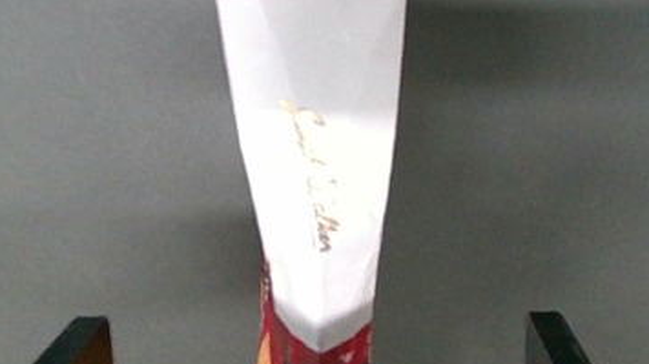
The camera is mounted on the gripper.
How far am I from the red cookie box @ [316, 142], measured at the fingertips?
~0.047 m
